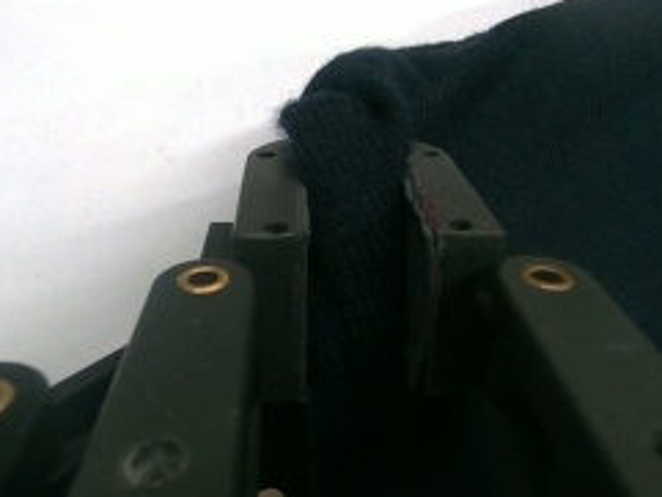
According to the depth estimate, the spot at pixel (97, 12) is 15 centimetres from the camera.
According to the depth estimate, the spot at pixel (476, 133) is 13 centimetres from the camera.
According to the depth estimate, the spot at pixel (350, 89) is 11 centimetres from the camera.
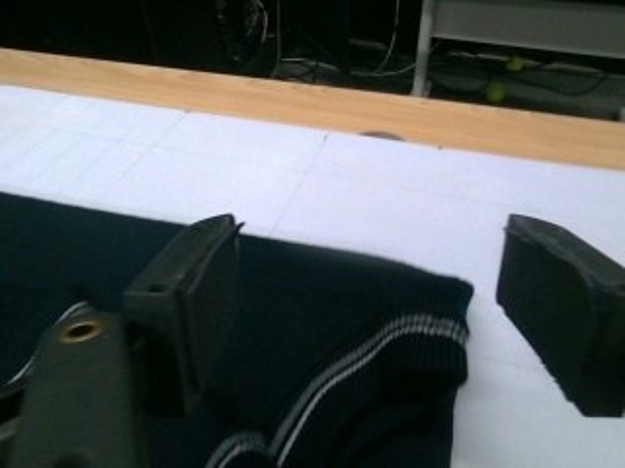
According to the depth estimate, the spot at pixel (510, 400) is 17 centimetres from the camera.
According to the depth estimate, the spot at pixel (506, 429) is 16 centimetres from the camera.
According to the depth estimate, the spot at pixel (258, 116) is 36 centimetres from the camera.
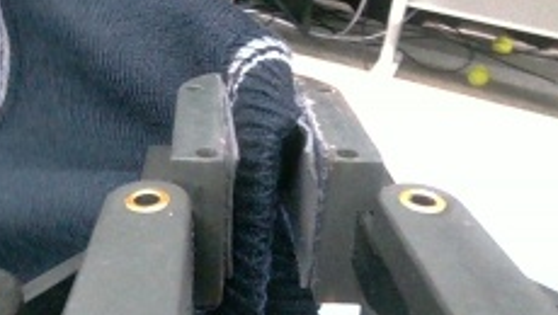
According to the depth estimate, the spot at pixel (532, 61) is 185 centimetres from the camera.
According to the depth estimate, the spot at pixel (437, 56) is 184 centimetres from the camera.
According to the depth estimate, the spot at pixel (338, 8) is 183 centimetres from the camera.
